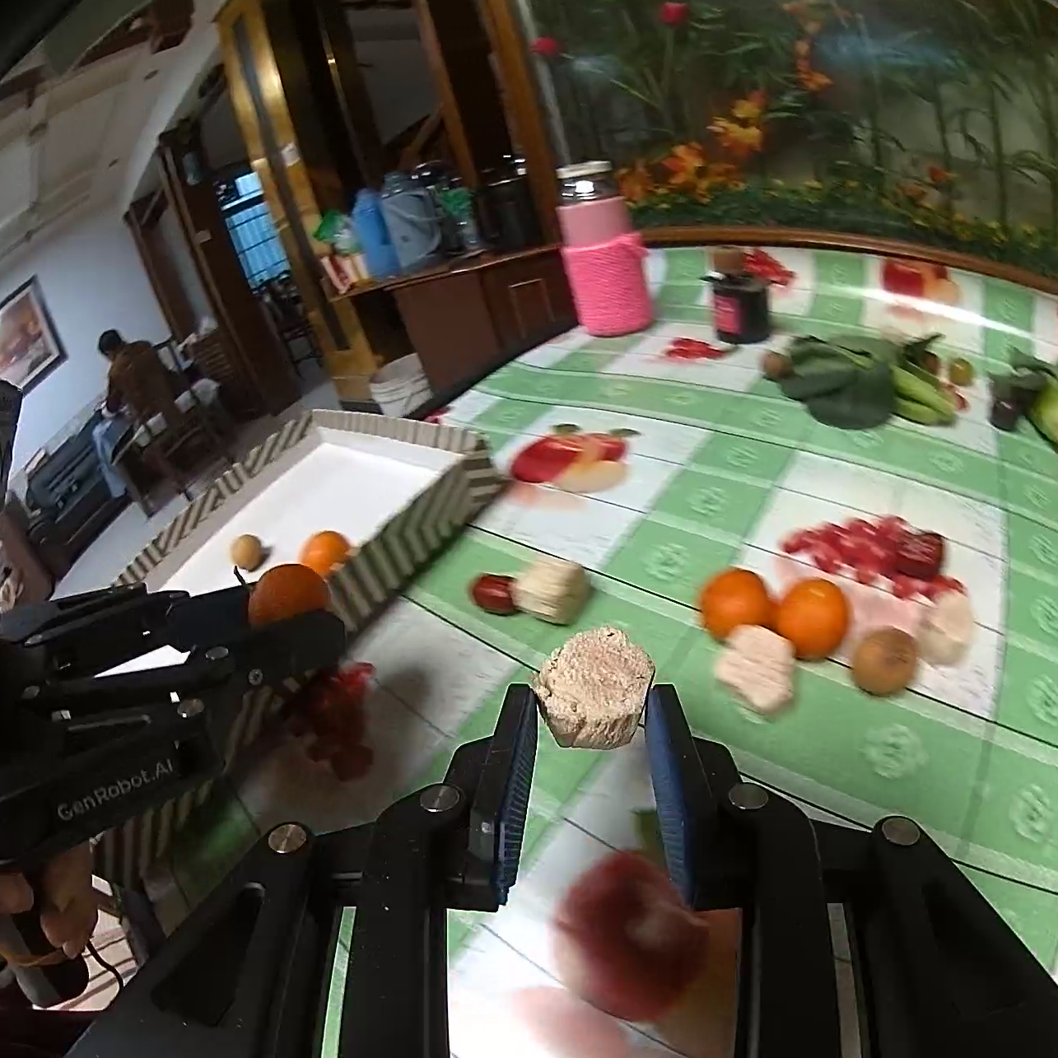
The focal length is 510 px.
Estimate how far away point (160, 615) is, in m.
0.136
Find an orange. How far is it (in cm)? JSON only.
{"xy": [813, 617], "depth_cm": 17.7}
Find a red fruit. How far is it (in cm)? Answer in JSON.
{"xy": [629, 948], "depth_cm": 12.7}
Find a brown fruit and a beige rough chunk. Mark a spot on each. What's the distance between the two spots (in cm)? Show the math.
Brown fruit: pixel (492, 591), depth: about 23.5 cm
Beige rough chunk: pixel (593, 684), depth: about 11.7 cm
Offset in the image plane: about 4.8 cm
Depth offset = 23.5 - 11.7 = 11.8 cm
Straight-line distance = sqrt(offset in the image plane^2 + depth offset^2) = sqrt(4.8^2 + 11.8^2) = 12.7 cm
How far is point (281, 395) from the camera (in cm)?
312.4
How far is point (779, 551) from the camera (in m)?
0.233
